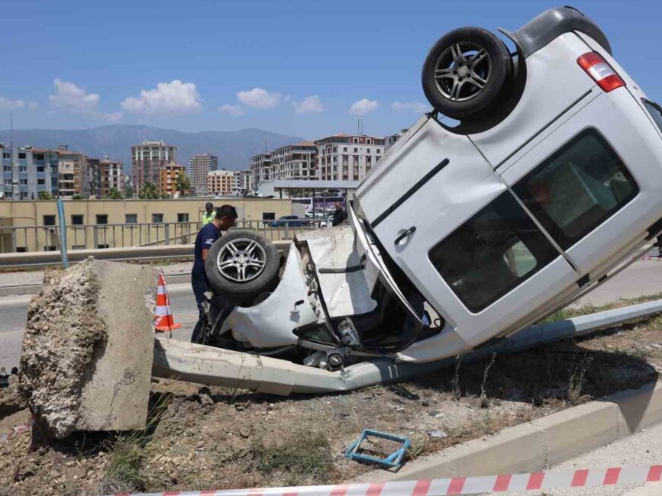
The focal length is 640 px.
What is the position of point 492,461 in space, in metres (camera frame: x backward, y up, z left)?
(-3.92, -1.30, -0.99)

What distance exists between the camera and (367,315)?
4958 mm

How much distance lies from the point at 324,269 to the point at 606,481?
2.42 metres

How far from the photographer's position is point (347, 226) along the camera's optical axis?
5538 mm

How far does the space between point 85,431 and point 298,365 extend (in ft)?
5.03

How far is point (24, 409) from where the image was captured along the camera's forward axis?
13.7ft

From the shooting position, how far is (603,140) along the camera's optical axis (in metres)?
4.07

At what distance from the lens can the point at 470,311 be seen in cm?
441

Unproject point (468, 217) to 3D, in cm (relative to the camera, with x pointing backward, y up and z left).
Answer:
(-435, 21, -93)

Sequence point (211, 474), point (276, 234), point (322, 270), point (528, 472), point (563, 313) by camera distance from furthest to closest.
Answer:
point (276, 234) → point (563, 313) → point (322, 270) → point (528, 472) → point (211, 474)

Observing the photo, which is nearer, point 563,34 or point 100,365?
point 100,365

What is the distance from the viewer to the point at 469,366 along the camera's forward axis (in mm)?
5248

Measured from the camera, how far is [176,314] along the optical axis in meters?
10.1

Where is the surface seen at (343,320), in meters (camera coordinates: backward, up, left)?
(-4.88, -0.55, -0.09)

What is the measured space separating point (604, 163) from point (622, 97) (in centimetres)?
42

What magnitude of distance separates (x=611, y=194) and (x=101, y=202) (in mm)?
43909

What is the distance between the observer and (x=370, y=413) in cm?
439

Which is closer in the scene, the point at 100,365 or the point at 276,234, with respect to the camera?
the point at 100,365

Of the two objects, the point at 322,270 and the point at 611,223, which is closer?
the point at 611,223

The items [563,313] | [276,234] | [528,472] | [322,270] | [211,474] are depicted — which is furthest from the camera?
[276,234]

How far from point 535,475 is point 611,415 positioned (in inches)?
60.4

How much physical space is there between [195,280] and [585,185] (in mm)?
4231

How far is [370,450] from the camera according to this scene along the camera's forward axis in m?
3.82
